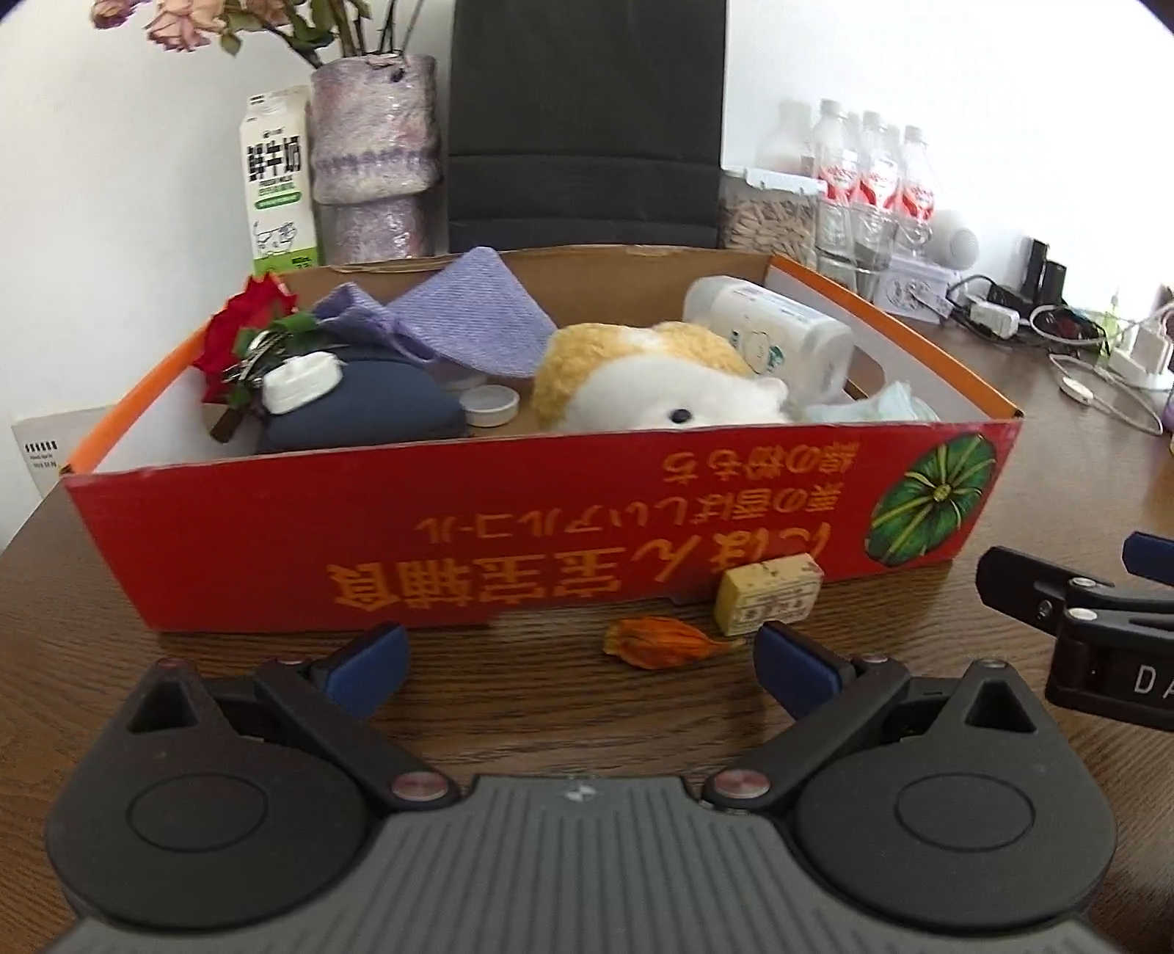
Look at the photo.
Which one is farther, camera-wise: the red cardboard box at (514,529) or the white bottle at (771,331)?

white bottle

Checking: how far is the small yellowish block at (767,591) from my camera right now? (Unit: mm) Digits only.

159

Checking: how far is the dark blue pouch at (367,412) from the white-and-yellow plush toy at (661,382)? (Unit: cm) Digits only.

9

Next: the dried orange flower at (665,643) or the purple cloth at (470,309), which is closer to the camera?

dried orange flower

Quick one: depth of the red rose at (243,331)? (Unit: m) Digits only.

0.18

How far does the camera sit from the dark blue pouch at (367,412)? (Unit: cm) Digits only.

16

